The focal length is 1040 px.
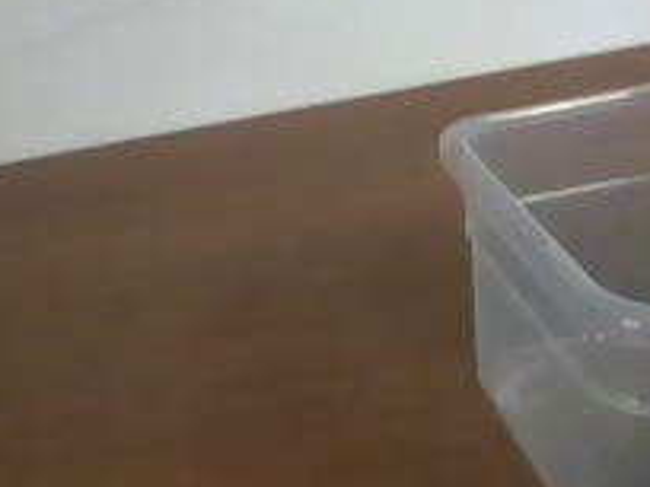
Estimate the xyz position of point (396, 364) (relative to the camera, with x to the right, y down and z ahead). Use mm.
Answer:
(27, 48, 418)

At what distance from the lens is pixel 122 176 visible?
0.587 m

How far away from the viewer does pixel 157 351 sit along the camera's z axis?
1.422 ft

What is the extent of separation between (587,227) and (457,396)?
0.255 feet

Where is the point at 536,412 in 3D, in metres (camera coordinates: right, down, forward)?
(0.065, 0.053, 0.338)

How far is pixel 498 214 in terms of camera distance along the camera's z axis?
31.8 centimetres

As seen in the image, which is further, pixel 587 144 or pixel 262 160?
pixel 262 160

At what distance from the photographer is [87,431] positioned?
0.392m

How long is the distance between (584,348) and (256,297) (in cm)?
21.2

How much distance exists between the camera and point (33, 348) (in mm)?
441

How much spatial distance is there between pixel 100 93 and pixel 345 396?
0.964 ft

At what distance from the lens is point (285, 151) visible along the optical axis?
23.45 inches

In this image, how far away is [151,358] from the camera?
431 mm

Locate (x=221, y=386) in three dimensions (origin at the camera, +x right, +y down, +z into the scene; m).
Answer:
(-0.042, 0.057, 0.411)

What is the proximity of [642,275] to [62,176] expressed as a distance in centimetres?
33.3

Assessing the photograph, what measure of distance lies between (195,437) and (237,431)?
1.6cm

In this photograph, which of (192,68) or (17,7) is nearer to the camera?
(17,7)

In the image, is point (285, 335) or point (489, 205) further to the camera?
point (285, 335)

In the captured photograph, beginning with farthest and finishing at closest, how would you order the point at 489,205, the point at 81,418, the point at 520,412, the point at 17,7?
the point at 17,7 → the point at 81,418 → the point at 520,412 → the point at 489,205

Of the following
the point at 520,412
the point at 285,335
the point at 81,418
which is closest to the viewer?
the point at 520,412

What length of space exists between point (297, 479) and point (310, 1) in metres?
0.343

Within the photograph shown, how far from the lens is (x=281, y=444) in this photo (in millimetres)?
379

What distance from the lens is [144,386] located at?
41.4cm
